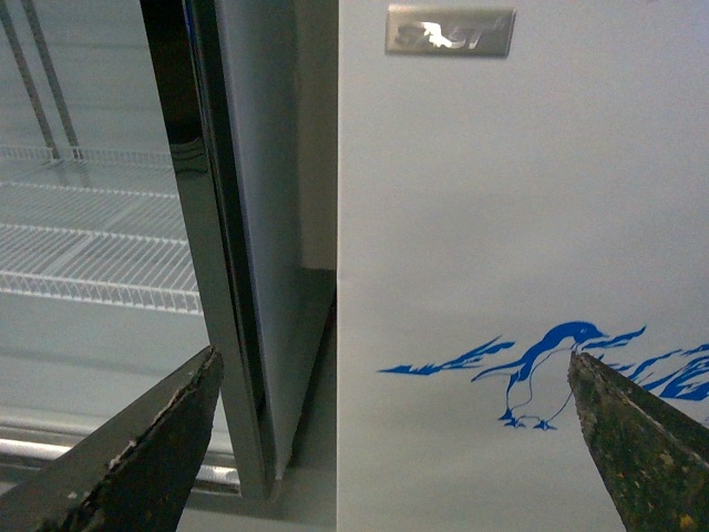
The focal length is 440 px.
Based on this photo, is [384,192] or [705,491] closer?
[705,491]

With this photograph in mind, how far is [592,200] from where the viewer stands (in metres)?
0.26

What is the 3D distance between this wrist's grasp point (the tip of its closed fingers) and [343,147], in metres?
0.19

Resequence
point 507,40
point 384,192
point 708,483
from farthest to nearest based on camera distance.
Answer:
point 384,192 → point 507,40 → point 708,483

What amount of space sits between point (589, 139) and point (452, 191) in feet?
0.26

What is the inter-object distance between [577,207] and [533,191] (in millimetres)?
29

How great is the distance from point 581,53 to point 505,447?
0.32 metres

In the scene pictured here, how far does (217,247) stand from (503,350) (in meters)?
0.24

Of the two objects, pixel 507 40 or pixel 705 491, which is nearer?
pixel 705 491

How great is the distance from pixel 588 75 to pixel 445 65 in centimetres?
7.4

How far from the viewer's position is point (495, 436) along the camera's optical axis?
387 mm

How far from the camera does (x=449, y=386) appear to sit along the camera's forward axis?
36.3 centimetres

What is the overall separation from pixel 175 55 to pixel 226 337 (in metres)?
0.25

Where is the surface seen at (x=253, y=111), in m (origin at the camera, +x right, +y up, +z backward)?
(-0.088, 0.141, -0.387)

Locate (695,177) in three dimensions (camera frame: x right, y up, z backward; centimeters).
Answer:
(19.3, 5.3, -24.7)

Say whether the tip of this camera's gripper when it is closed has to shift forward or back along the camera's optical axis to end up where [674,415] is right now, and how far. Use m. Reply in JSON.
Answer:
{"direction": "back", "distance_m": 0.025}

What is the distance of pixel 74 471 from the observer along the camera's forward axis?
0.206ft

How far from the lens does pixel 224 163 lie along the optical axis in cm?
34.2

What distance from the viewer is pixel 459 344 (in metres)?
0.34

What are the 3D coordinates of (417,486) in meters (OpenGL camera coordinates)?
(0.063, -0.212, -0.435)

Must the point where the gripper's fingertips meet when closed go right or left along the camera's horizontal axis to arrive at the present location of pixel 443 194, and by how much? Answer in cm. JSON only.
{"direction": "right", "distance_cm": 4.7}

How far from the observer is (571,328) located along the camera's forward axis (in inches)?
12.30

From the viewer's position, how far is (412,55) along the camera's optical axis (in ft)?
0.76

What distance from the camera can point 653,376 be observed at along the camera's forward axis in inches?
12.86

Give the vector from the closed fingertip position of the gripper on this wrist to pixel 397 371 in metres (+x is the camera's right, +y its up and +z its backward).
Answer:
(0.027, -0.061, -0.261)

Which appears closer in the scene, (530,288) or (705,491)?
(705,491)

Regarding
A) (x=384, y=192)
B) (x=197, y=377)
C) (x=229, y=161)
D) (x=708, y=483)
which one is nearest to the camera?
(x=708, y=483)
